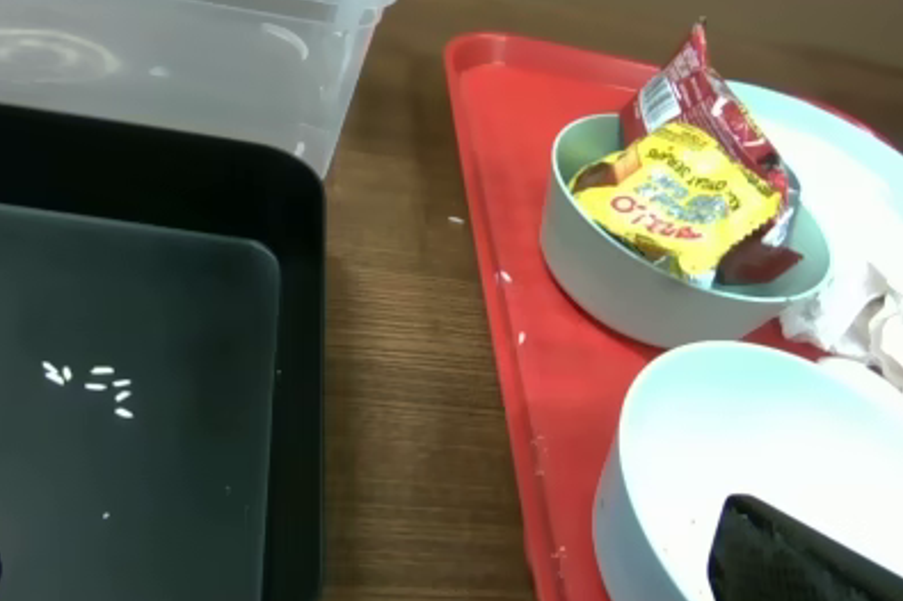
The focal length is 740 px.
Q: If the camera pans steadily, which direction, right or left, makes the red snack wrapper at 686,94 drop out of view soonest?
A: Left
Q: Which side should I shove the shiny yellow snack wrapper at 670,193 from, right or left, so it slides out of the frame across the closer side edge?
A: Left
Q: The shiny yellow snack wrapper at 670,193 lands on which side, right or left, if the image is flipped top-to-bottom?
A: Right
